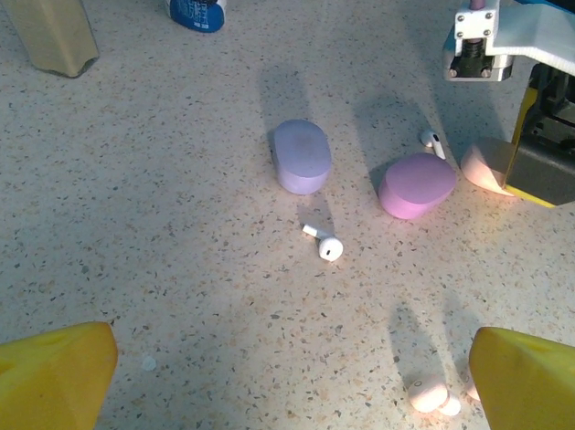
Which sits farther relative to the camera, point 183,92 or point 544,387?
point 183,92

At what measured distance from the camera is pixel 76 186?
246 millimetres

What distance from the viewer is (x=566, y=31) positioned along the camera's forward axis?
0.20 metres

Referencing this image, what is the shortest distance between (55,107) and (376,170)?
0.27 meters

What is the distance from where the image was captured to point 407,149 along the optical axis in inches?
12.06

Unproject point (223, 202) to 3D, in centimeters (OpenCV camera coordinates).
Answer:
(-4.5, -0.9, 25.3)

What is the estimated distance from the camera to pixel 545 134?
215 mm

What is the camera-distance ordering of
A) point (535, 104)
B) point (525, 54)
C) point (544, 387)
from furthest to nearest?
point (535, 104) → point (525, 54) → point (544, 387)

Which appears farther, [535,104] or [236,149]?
[236,149]

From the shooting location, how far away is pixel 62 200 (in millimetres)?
239

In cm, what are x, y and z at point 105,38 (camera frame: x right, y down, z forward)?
(-17.9, -17.4, 34.7)

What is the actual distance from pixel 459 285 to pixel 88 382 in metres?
0.22

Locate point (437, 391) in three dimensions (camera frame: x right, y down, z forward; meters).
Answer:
(0.078, 0.091, 0.183)

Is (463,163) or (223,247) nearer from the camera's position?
(223,247)

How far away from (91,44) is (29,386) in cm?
33.3

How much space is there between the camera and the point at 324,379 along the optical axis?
0.638ft

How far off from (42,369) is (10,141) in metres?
0.27

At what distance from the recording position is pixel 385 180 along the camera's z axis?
0.820 ft

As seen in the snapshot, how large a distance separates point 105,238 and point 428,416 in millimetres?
217

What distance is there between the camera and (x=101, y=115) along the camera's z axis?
28.8cm

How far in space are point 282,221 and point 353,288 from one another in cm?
6.6

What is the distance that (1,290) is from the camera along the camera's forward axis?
7.92 inches

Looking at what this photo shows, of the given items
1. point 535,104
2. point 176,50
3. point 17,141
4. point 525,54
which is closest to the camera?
point 525,54
